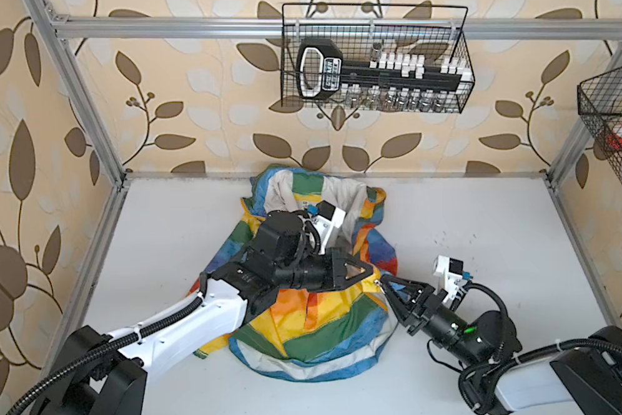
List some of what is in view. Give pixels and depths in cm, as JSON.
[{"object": "rainbow coloured jacket white lining", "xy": [343, 333], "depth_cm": 91.8}, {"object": "black white tool in basket", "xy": [321, 69], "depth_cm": 84.4}]
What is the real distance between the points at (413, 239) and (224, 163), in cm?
53.6
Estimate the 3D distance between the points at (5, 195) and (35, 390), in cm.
57.3
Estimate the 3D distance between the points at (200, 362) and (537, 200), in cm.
91.1
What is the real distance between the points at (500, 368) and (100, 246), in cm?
92.2
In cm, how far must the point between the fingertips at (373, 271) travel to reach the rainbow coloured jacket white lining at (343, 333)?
19.8
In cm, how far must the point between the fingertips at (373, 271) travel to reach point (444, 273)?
12.5
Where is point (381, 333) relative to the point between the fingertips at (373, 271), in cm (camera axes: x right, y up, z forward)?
3.3, -13.3, 11.4
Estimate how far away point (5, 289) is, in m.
0.830
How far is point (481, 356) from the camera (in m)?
0.673
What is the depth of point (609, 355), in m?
0.534
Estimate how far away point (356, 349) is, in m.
0.891
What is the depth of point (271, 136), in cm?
116.7
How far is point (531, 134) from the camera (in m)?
1.162
